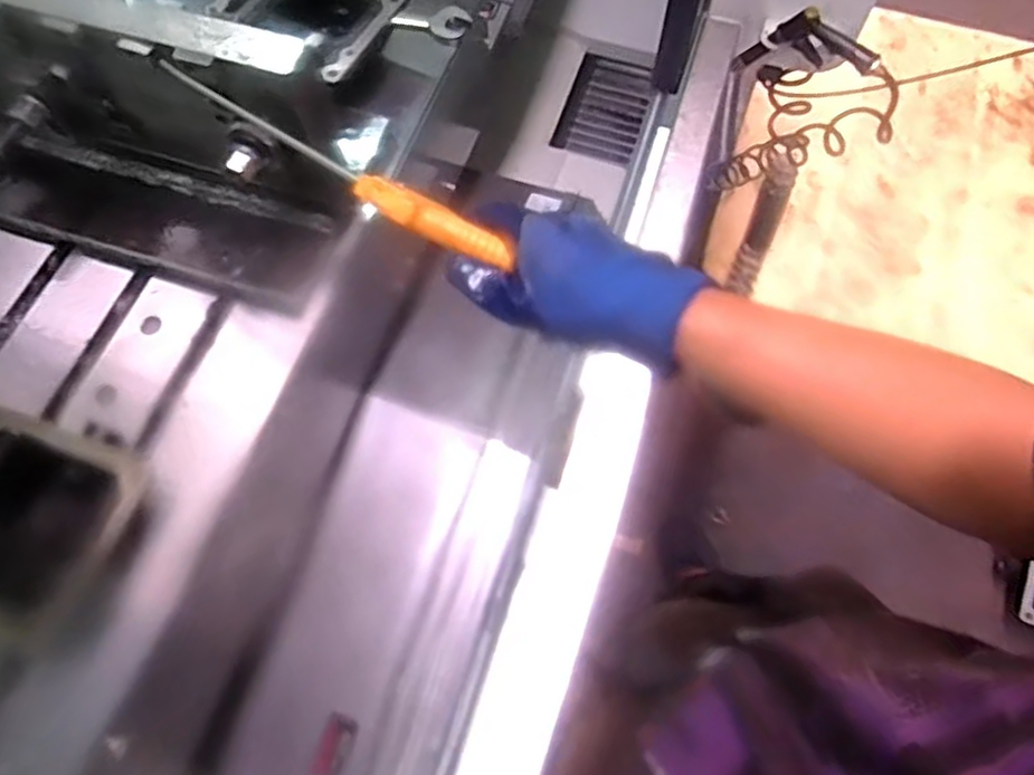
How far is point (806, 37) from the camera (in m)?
1.024
